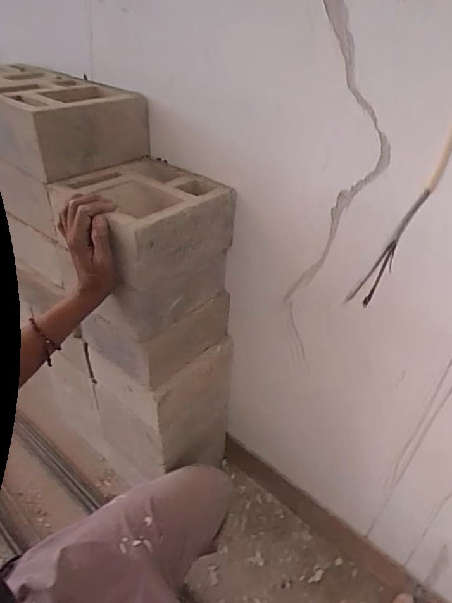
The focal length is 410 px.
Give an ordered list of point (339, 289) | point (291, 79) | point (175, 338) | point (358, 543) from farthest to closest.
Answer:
point (358, 543) → point (175, 338) → point (339, 289) → point (291, 79)

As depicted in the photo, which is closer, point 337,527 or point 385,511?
point 385,511

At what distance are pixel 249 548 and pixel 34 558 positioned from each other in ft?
1.481

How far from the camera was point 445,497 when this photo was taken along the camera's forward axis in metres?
0.628

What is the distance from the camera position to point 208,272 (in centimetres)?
69.2

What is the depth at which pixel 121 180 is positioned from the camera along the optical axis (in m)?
0.641

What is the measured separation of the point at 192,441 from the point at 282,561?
32.7 centimetres

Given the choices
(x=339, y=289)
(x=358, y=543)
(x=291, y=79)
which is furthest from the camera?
(x=358, y=543)

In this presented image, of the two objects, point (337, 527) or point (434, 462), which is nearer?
point (434, 462)

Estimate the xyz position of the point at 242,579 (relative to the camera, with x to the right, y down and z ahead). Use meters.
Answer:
(0.034, 0.559, 0.828)

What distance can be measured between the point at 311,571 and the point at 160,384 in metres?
0.530

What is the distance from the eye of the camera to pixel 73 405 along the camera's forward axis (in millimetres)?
980

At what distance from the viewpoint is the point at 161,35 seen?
2.068 feet

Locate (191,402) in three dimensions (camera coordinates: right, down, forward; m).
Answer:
(-0.065, 0.189, 0.770)

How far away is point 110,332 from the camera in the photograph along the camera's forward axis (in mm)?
678

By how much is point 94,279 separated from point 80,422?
566mm

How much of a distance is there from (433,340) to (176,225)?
0.371 metres

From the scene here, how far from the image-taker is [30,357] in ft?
1.825

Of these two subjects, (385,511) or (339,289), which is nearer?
(339,289)

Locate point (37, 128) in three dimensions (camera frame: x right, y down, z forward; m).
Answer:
(-0.256, -0.234, 0.557)

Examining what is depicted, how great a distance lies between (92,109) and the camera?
61.2 centimetres

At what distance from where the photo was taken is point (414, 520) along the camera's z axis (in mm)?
688

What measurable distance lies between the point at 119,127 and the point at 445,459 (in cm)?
71.0
